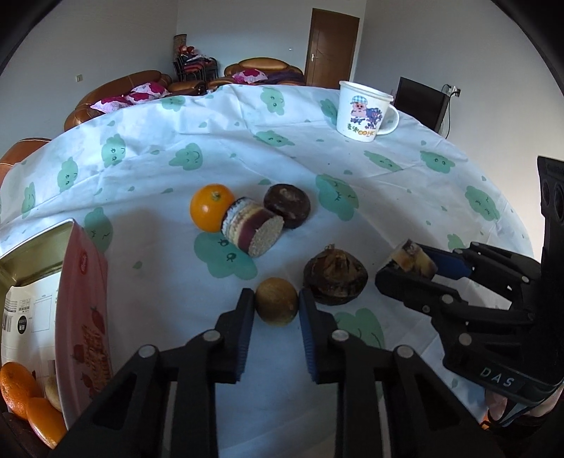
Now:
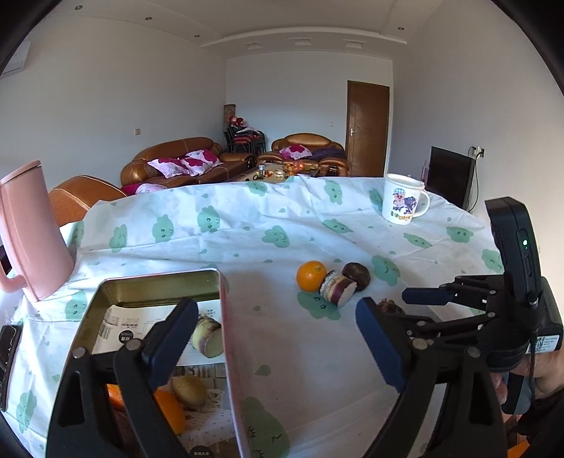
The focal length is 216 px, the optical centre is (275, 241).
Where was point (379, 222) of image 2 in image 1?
[331, 136]
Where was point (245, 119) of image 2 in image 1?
[196, 47]
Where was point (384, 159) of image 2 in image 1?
hidden
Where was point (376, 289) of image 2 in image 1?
[319, 224]
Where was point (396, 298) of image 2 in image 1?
[351, 243]
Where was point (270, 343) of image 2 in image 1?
[147, 323]
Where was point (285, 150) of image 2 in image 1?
[239, 75]
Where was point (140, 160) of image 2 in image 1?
[83, 106]
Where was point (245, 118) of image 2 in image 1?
[197, 46]
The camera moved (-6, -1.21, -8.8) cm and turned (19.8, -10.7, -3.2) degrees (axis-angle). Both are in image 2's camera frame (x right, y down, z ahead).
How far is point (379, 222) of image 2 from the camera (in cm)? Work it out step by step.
In image 1: (331, 136)
Lens distortion: too large to triangulate
Depth: about 43.1 cm
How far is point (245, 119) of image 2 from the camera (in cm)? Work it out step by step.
In image 1: (196, 47)
Lens distortion: too large to triangulate
Depth: about 411.9 cm
